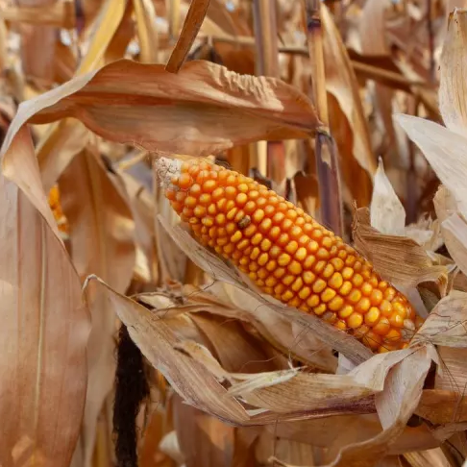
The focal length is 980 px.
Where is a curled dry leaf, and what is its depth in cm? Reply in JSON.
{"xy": [176, 107], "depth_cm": 66.1}
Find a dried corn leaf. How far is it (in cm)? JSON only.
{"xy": [32, 374], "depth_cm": 60.3}
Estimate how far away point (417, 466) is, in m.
0.605
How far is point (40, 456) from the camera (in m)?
0.601
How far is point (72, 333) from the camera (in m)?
0.613
